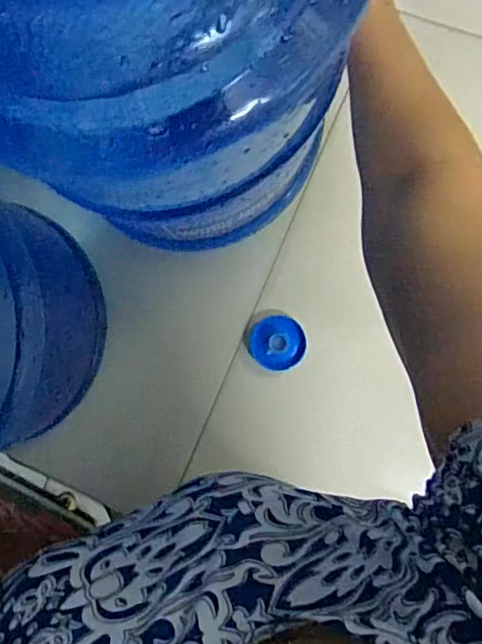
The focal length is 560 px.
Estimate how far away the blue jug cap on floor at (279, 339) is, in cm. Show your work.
Edges: (244, 342), (307, 342)
Physical size ≈ 6.7 cm
Size in the image = 307 − 244 = 63 px
Distance from the camera = focal length × physical size / size in the image = 560 × 6.7 / 63 = 59.6 cm
